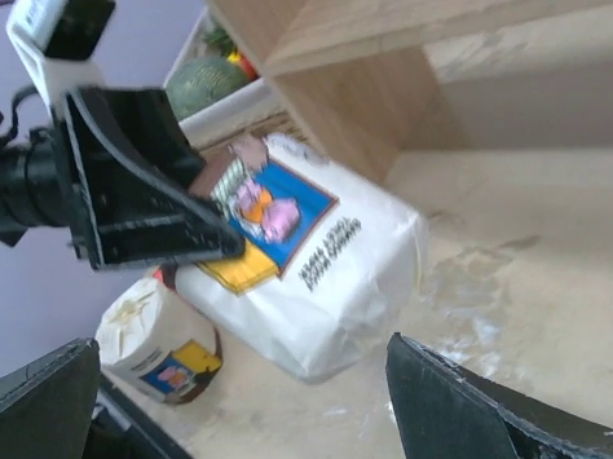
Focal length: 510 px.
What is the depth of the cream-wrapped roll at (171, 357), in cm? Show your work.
Actual size ≈ 14.8 cm
Edges: (108, 307), (207, 385)
Size in the image = √((207 − 108)² + (385 − 307)²) = 126 px
Depth = focal length × actual size / size in the image = 510 × 14.8 / 126 = 59.9 cm
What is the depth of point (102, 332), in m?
0.582
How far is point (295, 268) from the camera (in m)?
0.260
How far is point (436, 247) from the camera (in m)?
0.508
